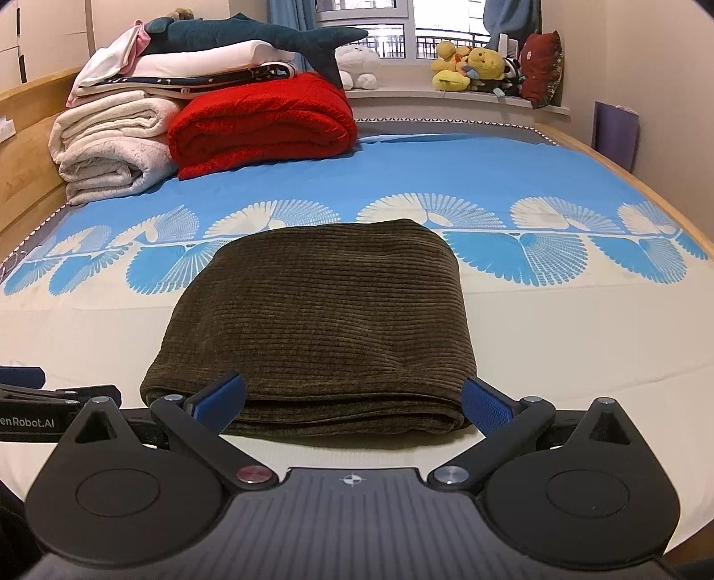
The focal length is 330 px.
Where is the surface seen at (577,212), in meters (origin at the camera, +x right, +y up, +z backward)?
(0.491, 0.198, -0.595)

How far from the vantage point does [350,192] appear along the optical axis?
71.0 cm

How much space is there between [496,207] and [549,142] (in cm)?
77.8

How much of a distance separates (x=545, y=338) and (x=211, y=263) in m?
0.439

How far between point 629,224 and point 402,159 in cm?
62.7

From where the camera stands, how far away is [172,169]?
942mm

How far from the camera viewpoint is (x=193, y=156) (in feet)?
2.908

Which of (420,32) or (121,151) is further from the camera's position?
(420,32)

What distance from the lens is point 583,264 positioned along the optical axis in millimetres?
454

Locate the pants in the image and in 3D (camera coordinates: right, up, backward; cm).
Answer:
[321, 321], at (-3.2, -2.0, -32.8)

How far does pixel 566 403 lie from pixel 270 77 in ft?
3.558

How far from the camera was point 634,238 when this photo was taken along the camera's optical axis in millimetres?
501

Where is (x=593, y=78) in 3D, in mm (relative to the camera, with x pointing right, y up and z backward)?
(1092, 1024, -960)

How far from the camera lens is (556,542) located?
0.035 metres

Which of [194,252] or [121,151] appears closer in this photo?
[194,252]

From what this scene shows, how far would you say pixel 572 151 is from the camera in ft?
2.986

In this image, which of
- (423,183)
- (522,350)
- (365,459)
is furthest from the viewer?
(423,183)

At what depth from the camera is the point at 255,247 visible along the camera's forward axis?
412 millimetres
